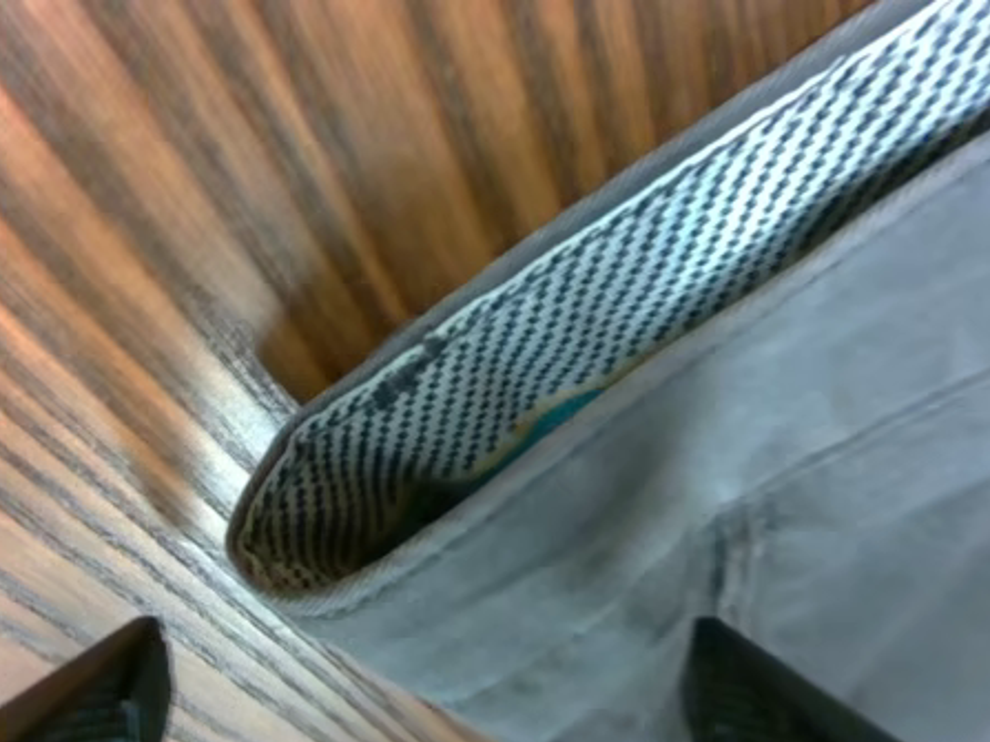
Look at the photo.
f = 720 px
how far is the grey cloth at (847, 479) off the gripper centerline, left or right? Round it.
6 centimeters right

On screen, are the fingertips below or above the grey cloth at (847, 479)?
below

